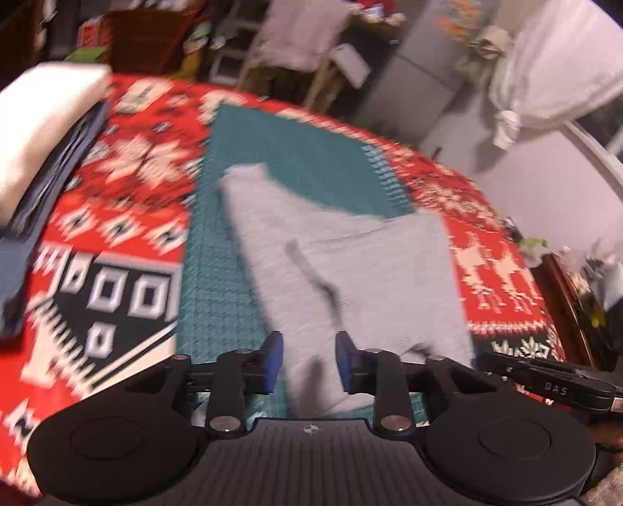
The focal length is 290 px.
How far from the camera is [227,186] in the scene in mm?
239

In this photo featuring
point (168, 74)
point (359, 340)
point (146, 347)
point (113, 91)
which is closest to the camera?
point (146, 347)

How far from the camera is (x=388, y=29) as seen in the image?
3.668 ft

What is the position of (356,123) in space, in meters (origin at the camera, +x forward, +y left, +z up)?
(1.526, -0.264, 0.868)

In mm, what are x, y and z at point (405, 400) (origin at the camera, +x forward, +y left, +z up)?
(68, -24, -34)

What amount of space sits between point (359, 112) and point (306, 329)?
1622mm

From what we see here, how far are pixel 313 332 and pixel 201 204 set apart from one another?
0.492ft

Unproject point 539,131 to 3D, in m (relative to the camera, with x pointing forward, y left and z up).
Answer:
(0.975, -1.130, 0.694)

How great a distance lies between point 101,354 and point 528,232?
151.9 centimetres

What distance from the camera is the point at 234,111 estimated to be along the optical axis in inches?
14.39

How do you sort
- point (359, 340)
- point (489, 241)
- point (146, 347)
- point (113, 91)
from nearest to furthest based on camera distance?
point (146, 347) < point (359, 340) < point (113, 91) < point (489, 241)

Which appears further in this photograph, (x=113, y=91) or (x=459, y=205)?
(x=459, y=205)

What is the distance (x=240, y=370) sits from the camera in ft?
0.280

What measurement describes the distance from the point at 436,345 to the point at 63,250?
1.046 feet

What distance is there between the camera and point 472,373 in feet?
0.253

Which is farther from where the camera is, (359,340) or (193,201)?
(193,201)

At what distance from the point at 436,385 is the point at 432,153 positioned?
1.952 m

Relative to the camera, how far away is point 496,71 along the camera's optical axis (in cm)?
105.8

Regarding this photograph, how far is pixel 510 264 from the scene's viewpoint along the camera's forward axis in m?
0.449

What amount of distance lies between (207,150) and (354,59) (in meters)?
1.437

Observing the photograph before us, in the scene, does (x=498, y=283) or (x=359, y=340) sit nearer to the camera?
(x=359, y=340)

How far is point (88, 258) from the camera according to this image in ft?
0.554

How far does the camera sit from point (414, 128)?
5.257ft
